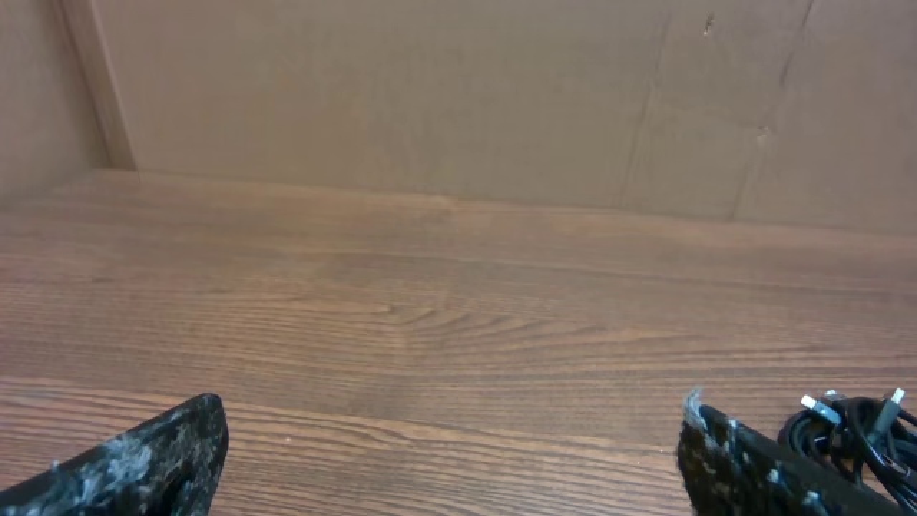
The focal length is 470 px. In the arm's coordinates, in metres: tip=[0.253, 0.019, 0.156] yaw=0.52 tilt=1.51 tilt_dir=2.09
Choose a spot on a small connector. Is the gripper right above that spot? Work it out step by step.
Small connector: pixel (810, 402)
Spot straight below the gripper: below the image
Offset right in the image ≈ 0.238 m
Offset up in the image ≈ 0.153 m
Image right, in the arm's axes = (cos(yaw), sin(yaw)) = (cos(0.52), sin(0.52)) = (0.868, 0.497)
Image up, in the arm's axes = (-sin(yaw), cos(yaw)) = (-0.497, 0.868)
Move = offset right * image right + offset up * image up = 0.238 * (0.868, 0.497) + 0.153 * (-0.497, 0.868) = (0.131, 0.251) m
New position = tip + move = (0.253, 0.019) + (0.131, 0.251) = (0.384, 0.270) m
Length of the move = sqrt(0.131^2 + 0.251^2) = 0.283 m
Lined up (within 0.02 m)? 0.283 >= 0.02, so no
